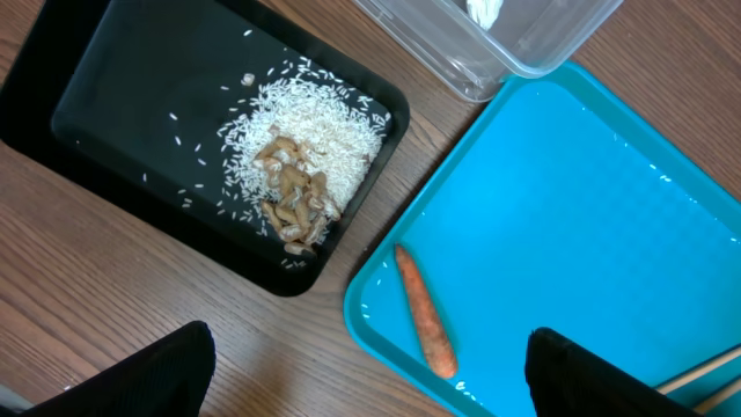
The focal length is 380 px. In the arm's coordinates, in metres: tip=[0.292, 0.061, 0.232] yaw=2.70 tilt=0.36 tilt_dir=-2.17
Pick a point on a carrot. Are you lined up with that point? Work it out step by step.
Carrot: at (431, 330)
Where the gripper would land: (355, 219)
Error right in the picture ≈ 0.065 m
Error up in the picture ≈ -0.092 m
Picture right, in the arm's axes = (cos(yaw), sin(yaw)) = (cos(2.70), sin(2.70)) = (-0.904, 0.427)
Picture up, in the arm's axes = (-sin(yaw), cos(yaw)) = (-0.427, -0.904)
Move = error right × picture right + error up × picture up = 0.065 × (-0.904, 0.427) + (-0.092) × (-0.427, -0.904) = (-0.019, 0.111) m
Target = tip + move = (0.292, 0.061) + (-0.019, 0.111) = (0.273, 0.172) m
Length of the move = √((-0.019)² + 0.111²) = 0.113 m
Lined up (within 0.02 m)? 0.113 ≥ 0.02, so no
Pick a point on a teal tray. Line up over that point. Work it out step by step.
Teal tray: at (567, 227)
Where the gripper would land: (355, 219)
Error right in the picture ≈ 0.192 m
Error up in the picture ≈ -0.006 m
Picture right, in the arm's axes = (cos(yaw), sin(yaw)) = (cos(2.70), sin(2.70)) = (-0.904, 0.427)
Picture up, in the arm's axes = (-sin(yaw), cos(yaw)) = (-0.427, -0.904)
Move = error right × picture right + error up × picture up = 0.192 × (-0.904, 0.427) + (-0.006) × (-0.427, -0.904) = (-0.171, 0.087) m
Target = tip + move = (0.292, 0.061) + (-0.171, 0.087) = (0.121, 0.148) m
Length of the move = √((-0.171)² + 0.087²) = 0.192 m
Already lined up (within 0.02 m)? 0.192 ≥ 0.02, so no
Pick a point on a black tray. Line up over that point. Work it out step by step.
Black tray: at (86, 148)
Where the gripper would land: (355, 219)
Error right in the picture ≈ -0.228 m
Error up in the picture ≈ 0.060 m
Picture right, in the arm's axes = (cos(yaw), sin(yaw)) = (cos(2.70), sin(2.70)) = (-0.904, 0.427)
Picture up, in the arm's axes = (-sin(yaw), cos(yaw)) = (-0.427, -0.904)
Move = error right × picture right + error up × picture up = -0.228 × (-0.904, 0.427) + 0.060 × (-0.427, -0.904) = (0.180, -0.152) m
Target = tip + move = (0.292, 0.061) + (0.180, -0.152) = (0.472, -0.091) m
Length of the move = √(0.180² + (-0.152)²) = 0.236 m
Already lined up (within 0.02 m)? 0.236 ≥ 0.02, so no
